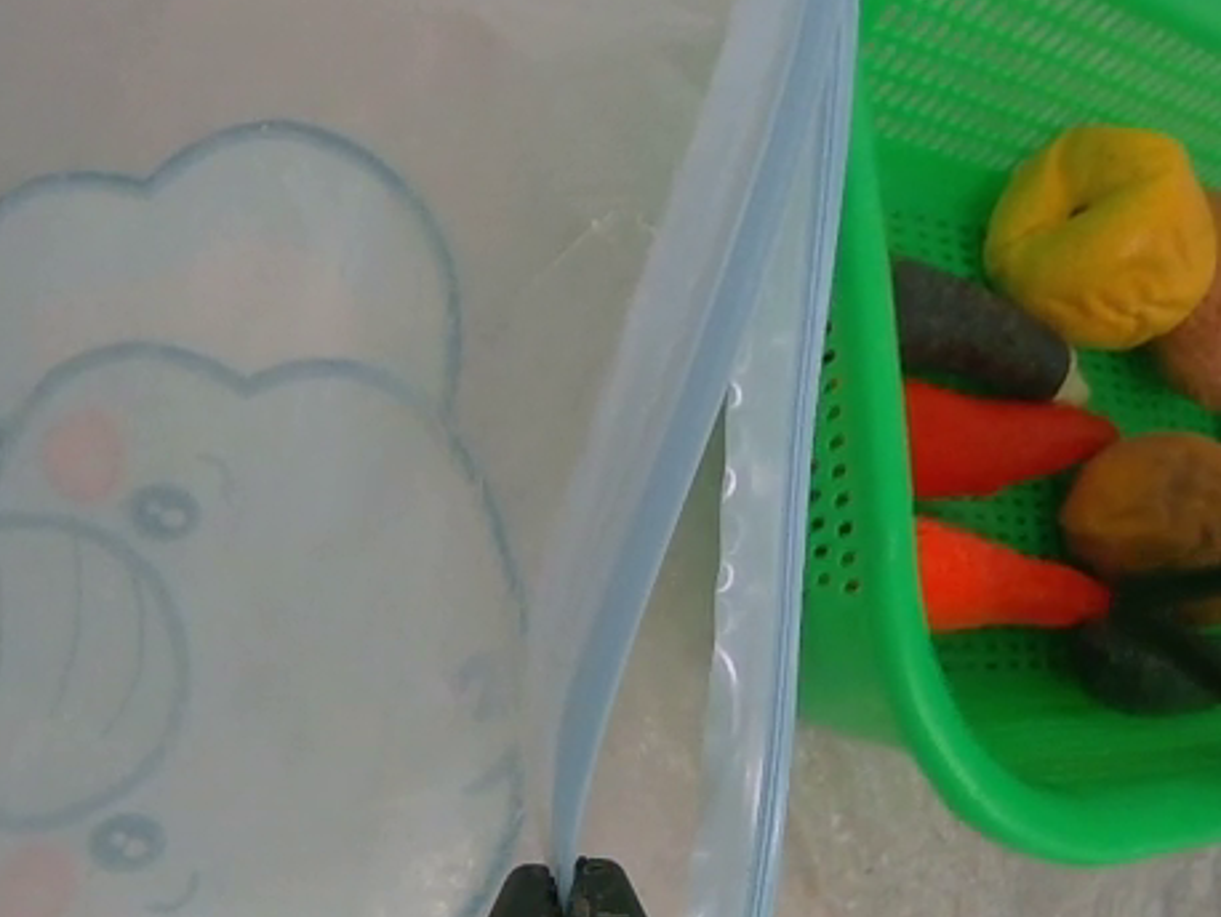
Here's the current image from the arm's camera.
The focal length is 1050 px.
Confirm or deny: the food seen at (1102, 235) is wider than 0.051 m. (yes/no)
Yes
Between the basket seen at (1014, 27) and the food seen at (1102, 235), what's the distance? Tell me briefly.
About 0.076 m.
